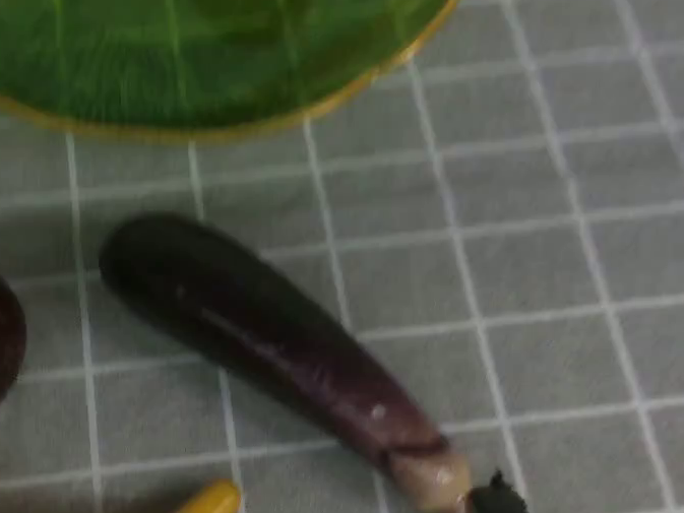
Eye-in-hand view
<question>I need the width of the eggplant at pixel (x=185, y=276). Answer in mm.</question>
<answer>It measures about 33 mm.</answer>
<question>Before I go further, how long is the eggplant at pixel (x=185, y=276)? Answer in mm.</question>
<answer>around 143 mm</answer>
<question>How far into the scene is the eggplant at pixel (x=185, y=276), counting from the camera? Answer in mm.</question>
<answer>Its depth is about 307 mm.</answer>
